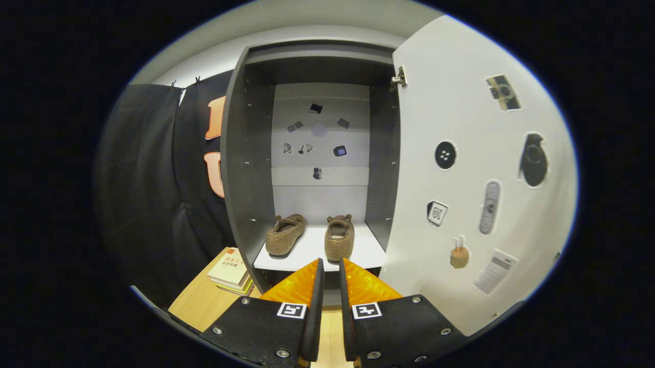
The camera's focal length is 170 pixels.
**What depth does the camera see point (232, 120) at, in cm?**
26.6 cm.

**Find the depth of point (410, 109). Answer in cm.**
26.0 cm.

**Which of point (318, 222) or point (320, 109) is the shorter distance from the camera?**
Point (320, 109).

